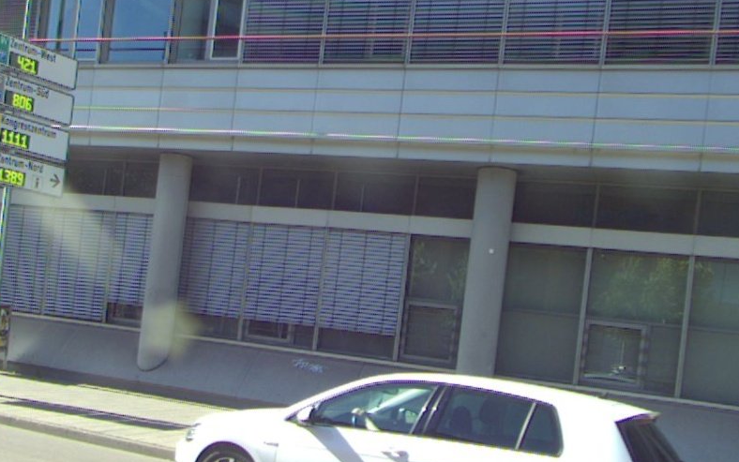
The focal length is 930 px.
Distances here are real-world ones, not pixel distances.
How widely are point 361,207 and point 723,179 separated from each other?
580 cm

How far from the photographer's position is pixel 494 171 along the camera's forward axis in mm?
15216

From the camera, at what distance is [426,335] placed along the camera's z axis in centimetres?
1619

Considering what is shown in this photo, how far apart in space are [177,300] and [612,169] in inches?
316

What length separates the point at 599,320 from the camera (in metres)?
15.2

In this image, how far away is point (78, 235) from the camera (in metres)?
18.3

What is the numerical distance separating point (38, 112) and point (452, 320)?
757cm

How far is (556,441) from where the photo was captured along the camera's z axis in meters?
6.35

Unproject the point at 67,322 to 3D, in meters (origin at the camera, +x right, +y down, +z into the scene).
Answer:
(-6.04, 1.75, 17.99)

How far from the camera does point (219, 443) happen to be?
24.0 feet

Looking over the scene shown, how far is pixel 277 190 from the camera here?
1725 cm

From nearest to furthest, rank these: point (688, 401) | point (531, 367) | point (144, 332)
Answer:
point (688, 401)
point (531, 367)
point (144, 332)

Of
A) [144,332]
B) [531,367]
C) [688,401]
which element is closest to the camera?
[688,401]

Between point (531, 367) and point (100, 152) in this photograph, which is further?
point (100, 152)

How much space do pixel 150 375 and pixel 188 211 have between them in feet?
10.1

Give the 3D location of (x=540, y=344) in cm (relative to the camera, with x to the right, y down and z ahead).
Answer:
(279, 181, 1550)

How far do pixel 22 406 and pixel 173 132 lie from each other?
18.8ft

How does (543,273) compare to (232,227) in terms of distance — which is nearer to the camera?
(543,273)

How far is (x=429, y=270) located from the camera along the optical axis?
16367 mm

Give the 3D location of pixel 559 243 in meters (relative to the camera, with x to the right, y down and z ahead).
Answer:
(3.02, 0.22, 15.41)

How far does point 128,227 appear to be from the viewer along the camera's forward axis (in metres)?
17.9

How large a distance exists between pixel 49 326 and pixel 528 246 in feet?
31.1
